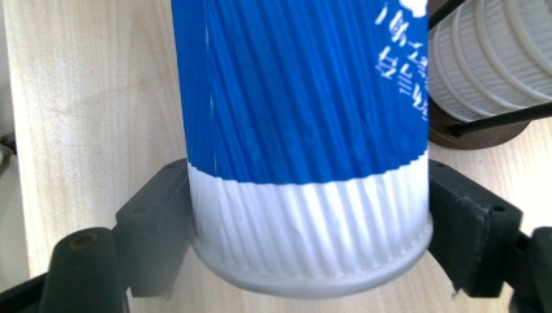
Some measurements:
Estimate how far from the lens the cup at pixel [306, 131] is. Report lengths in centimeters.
5.5

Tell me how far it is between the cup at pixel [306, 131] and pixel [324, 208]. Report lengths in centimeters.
1.6

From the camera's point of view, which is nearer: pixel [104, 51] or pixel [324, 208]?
pixel [324, 208]

